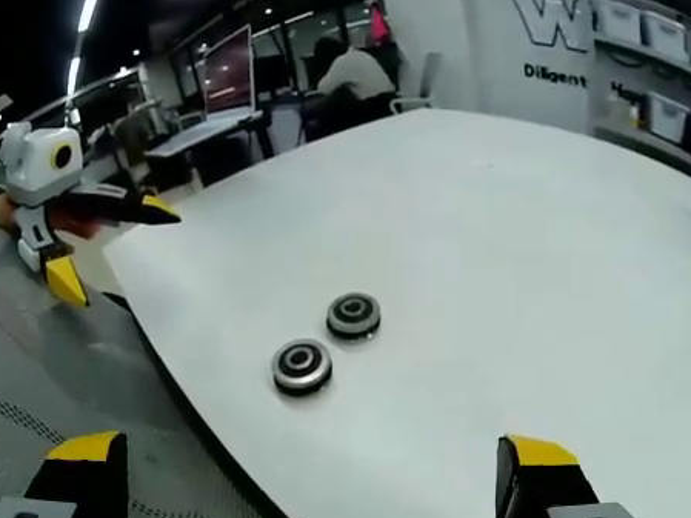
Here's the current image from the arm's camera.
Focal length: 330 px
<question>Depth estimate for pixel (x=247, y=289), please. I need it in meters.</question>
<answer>0.323 meters.</answer>
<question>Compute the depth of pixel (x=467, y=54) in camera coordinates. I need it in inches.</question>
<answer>75.4 inches.</answer>
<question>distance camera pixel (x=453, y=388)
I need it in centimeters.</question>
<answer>20.3 centimeters.</answer>
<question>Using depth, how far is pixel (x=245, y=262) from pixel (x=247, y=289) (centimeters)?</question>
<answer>5.5 centimeters.</answer>
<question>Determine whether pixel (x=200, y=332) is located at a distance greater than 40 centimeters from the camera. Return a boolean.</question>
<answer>False</answer>
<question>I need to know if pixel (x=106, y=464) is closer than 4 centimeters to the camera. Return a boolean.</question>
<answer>False</answer>
